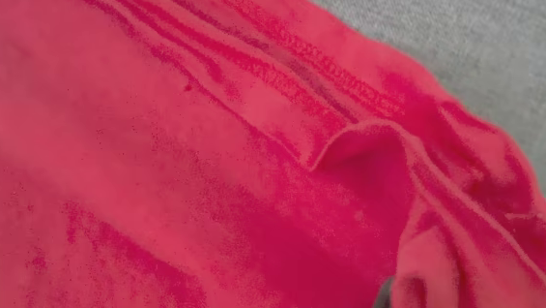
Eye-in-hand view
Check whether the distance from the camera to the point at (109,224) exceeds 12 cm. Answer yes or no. yes
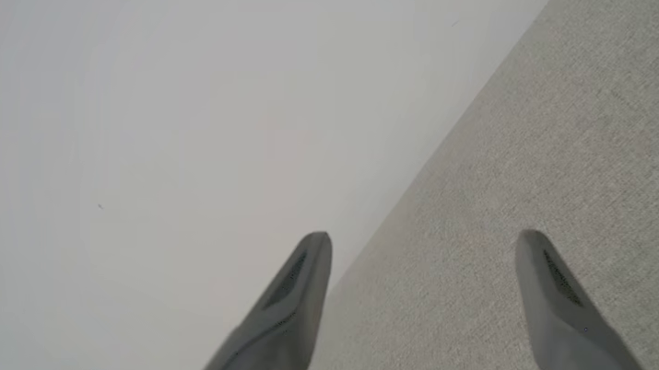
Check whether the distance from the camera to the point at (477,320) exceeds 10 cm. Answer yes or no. yes
